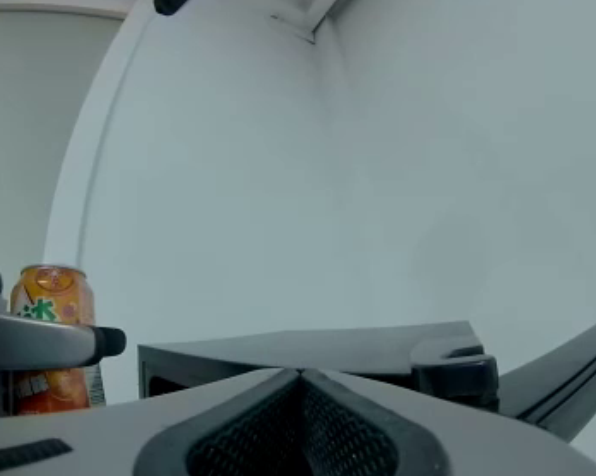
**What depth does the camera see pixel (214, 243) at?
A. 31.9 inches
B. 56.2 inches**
A.

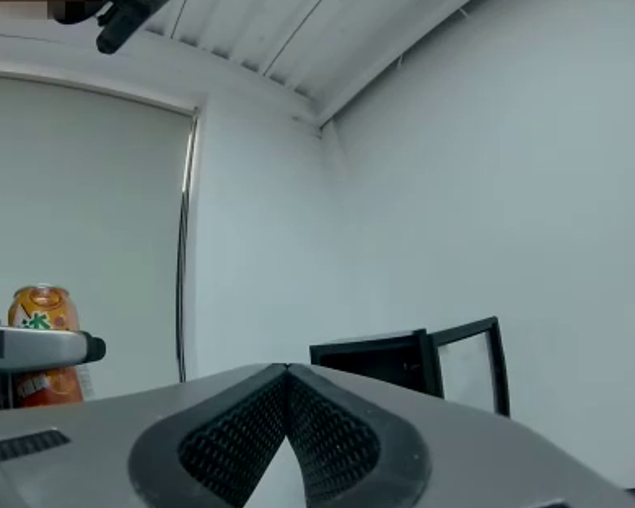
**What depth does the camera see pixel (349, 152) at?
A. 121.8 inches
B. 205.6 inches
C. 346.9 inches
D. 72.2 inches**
D.

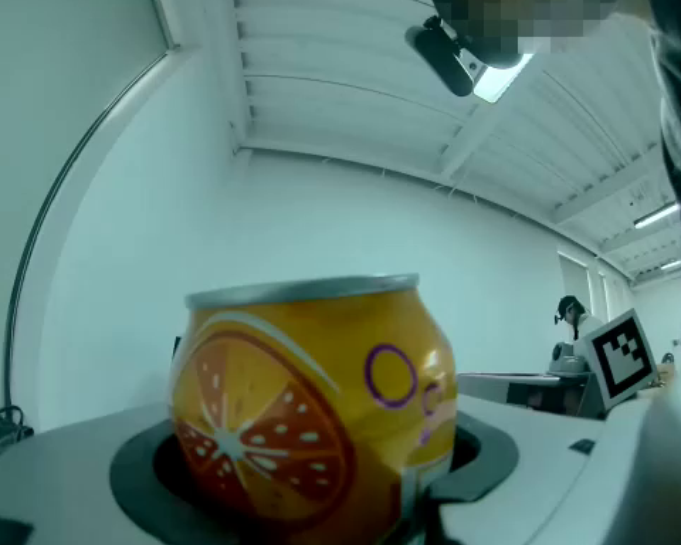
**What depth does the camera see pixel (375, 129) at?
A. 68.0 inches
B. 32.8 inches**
A.

